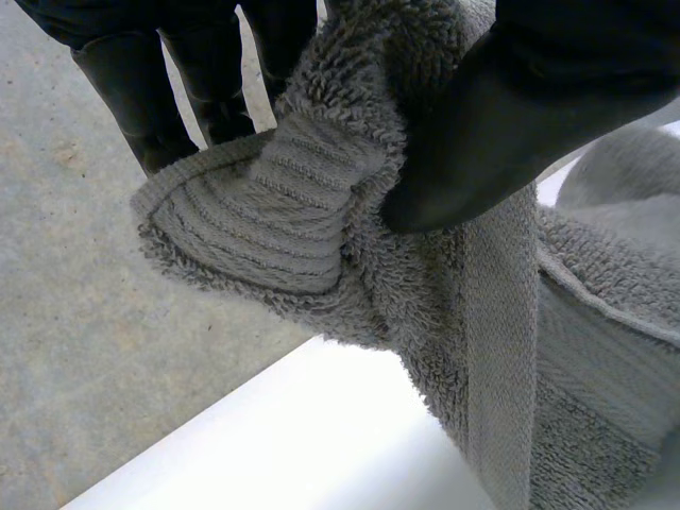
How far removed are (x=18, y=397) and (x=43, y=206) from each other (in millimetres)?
252

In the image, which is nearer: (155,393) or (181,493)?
(181,493)

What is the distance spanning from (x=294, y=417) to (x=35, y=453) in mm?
383

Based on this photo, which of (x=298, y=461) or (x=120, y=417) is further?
(x=120, y=417)

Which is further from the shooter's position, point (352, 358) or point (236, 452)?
point (352, 358)

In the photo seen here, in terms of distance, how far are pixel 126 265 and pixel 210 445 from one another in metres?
0.283

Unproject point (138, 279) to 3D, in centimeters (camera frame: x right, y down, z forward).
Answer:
(-28.9, 3.1, 59.2)

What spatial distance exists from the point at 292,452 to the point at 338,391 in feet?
0.271

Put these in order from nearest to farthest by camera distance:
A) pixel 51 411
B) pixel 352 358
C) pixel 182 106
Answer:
pixel 352 358 → pixel 51 411 → pixel 182 106

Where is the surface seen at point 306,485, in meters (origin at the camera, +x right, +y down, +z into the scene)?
(-0.025, 0.164, 0.300)

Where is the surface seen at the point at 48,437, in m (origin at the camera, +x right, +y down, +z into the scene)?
(-0.386, 0.236, 0.545)

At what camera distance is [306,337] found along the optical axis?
0.668 metres

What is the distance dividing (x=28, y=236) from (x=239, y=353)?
325mm

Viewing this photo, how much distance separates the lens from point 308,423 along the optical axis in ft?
1.277

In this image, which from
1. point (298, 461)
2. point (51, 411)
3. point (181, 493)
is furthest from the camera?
point (51, 411)

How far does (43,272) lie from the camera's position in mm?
552

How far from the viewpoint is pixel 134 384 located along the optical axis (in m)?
0.583

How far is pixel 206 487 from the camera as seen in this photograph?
14.84 inches

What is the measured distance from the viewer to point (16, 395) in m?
0.536

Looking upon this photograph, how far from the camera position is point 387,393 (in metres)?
0.361

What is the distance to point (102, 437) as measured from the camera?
0.565 m

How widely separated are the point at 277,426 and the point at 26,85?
22.01 inches

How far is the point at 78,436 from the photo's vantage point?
556 mm
